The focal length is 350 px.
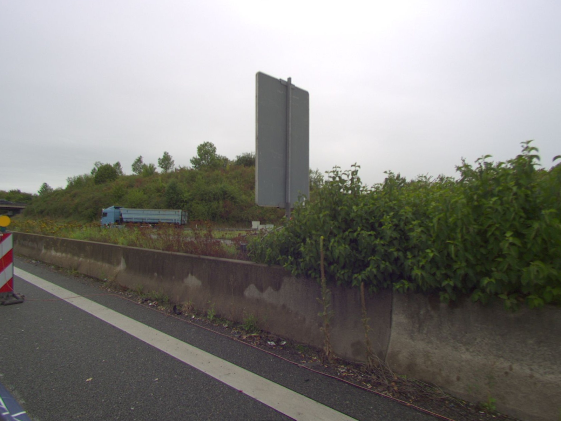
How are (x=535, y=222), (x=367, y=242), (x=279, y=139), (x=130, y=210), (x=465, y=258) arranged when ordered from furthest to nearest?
(x=130, y=210), (x=279, y=139), (x=367, y=242), (x=465, y=258), (x=535, y=222)

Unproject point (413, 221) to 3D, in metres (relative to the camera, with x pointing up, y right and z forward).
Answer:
(-0.10, 1.30, 3.47)

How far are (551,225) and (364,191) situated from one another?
1.78 meters

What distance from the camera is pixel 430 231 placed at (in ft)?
9.87

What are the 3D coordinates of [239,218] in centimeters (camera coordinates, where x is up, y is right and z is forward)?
(-139, -776, 6528)

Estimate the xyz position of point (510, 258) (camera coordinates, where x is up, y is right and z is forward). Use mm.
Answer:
(-352, 1761, 2753)

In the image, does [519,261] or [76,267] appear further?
[76,267]

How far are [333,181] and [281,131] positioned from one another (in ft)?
5.61

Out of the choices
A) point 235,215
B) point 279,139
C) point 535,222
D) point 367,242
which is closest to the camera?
point 535,222

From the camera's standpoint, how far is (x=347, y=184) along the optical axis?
3.90 metres

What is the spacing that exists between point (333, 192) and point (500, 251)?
61.6 inches

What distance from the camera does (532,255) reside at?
9.59 ft

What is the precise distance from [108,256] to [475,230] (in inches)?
292

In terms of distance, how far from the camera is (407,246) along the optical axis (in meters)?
3.26

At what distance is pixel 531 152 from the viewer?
2785 mm

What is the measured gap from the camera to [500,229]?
2807mm

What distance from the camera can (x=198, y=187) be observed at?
67.2m

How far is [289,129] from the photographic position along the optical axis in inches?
223

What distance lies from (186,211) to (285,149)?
50.5 metres

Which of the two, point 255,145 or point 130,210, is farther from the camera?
point 130,210

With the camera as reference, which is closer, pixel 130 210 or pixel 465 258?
pixel 465 258

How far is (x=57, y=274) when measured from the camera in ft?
28.5

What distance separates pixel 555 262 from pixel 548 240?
207mm
